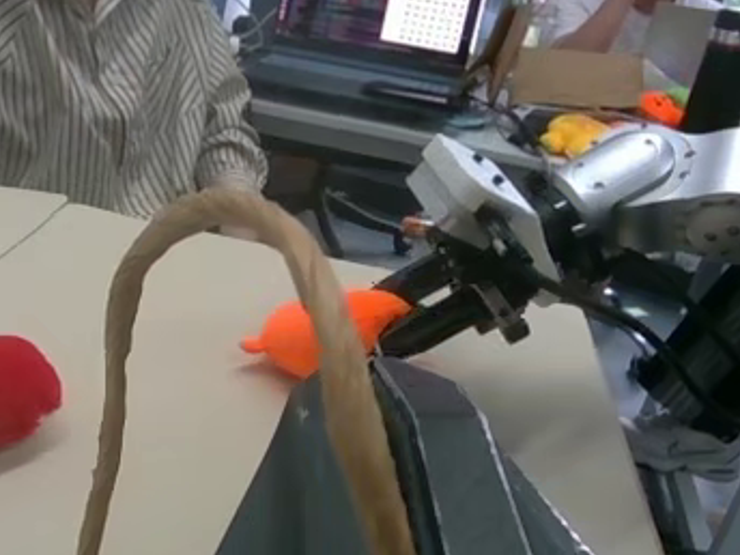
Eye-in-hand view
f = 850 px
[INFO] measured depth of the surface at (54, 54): 97.5 centimetres.
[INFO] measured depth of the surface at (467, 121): 127.7 centimetres.
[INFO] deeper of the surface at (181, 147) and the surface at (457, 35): The surface at (457, 35).
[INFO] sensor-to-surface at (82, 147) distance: 103.9 centimetres.
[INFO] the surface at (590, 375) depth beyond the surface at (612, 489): 11.1 centimetres.
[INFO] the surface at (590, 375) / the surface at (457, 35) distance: 95.9 centimetres.
